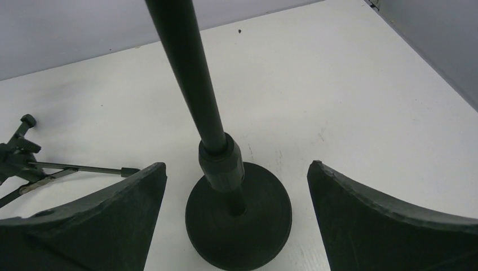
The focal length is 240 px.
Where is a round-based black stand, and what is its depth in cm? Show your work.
Location: (239, 241)
Opposite edges: (189, 236), (289, 202)
Apparent size = √((289 − 189)² + (236 − 202)²) = 106 px
Actual size ≈ 10.6 cm
Distance from the camera = focal length × actual size ÷ apparent size = 240 × 10.6 ÷ 106 = 24.0 cm
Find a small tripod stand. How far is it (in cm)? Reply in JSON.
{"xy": [20, 166], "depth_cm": 23.6}
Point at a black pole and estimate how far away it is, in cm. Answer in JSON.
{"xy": [173, 15], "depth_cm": 6.8}
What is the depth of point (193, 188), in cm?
26.5
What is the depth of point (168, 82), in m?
0.358
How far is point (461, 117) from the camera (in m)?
0.292
